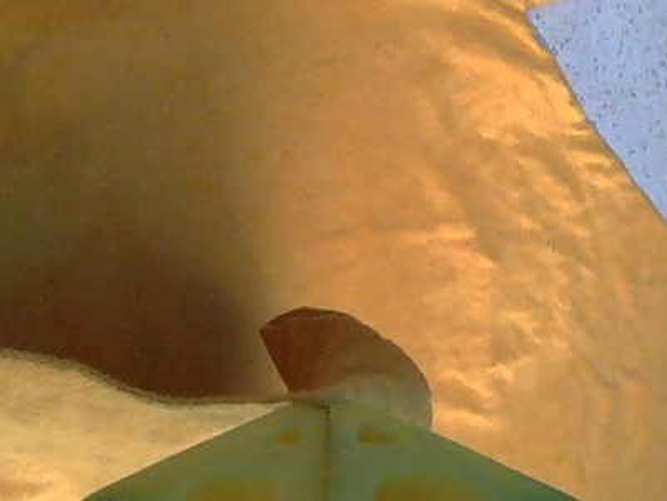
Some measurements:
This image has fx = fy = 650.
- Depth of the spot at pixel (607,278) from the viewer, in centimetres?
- about 40.6 cm
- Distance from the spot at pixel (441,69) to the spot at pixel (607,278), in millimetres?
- about 190 mm
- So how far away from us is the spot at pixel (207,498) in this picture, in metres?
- about 0.073 m
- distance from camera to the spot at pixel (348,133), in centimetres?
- about 27.8 cm
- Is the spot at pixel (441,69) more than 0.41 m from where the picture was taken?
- no
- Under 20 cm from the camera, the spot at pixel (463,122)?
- no
